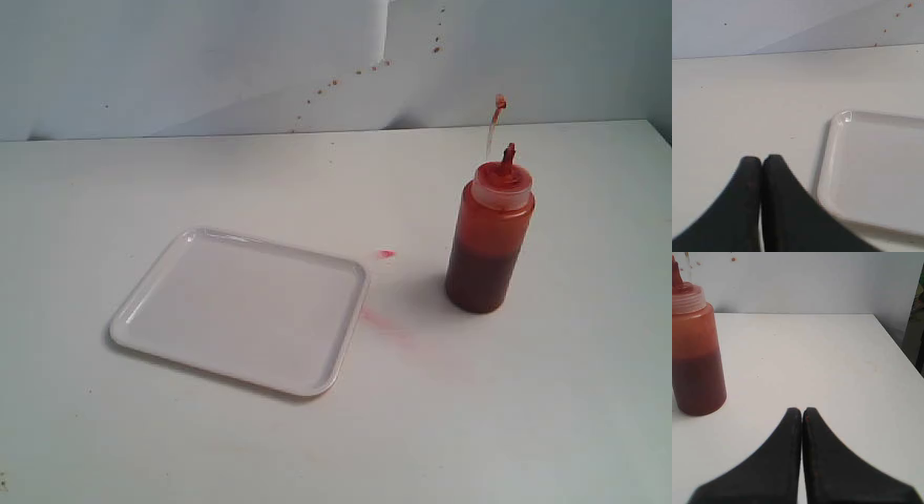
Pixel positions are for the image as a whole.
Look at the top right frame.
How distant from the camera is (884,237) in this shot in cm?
34.8

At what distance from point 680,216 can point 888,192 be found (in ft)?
0.689

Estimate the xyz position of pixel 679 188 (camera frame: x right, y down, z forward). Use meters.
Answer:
(-0.128, 0.067, 0.392)

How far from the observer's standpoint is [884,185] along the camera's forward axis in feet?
1.312

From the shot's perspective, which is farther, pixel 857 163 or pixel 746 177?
pixel 857 163

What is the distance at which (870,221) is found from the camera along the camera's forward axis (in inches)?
14.10

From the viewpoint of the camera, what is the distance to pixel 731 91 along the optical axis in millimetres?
567

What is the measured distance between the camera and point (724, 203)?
92 millimetres

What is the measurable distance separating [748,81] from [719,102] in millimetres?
76

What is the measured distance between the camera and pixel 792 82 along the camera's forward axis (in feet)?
1.934

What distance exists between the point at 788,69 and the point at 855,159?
253 mm

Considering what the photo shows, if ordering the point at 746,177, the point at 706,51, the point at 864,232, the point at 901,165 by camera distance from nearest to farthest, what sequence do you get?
the point at 746,177, the point at 864,232, the point at 901,165, the point at 706,51

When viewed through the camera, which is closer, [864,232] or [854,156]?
[864,232]

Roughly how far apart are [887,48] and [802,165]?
1.221ft

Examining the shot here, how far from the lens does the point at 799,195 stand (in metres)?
0.097

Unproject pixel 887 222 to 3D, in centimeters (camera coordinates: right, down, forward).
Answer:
(8.1, 8.9, 36.1)

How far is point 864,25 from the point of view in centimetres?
67.7
